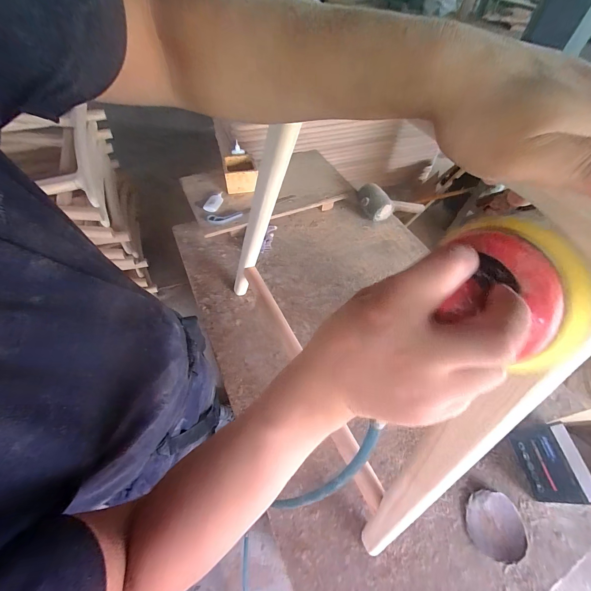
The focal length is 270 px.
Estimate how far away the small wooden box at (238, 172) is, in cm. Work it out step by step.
Edges: (240, 154), (240, 194)
Actual size: about 14.5 cm
Size in the image = 194 - 154 = 40 px
Depth = focal length * actual size / size in the image = 270 * 14.5 / 40 = 97.9 cm
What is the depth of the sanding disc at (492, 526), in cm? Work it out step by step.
Edges: (498, 491), (498, 562)
Actual size: about 13.8 cm
Size in the image = 562 - 491 = 71 px
Depth = focal length * actual size / size in the image = 270 * 13.8 / 71 = 52.5 cm
